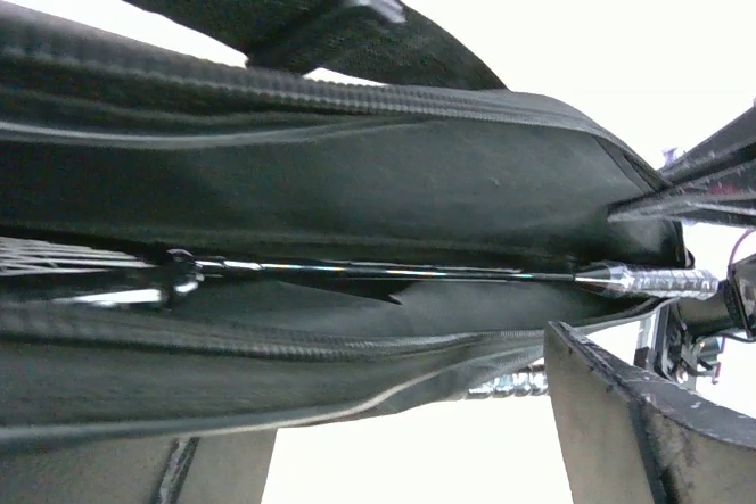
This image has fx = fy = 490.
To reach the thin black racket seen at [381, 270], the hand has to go left.
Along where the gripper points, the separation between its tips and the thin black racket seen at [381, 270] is 2.1in.
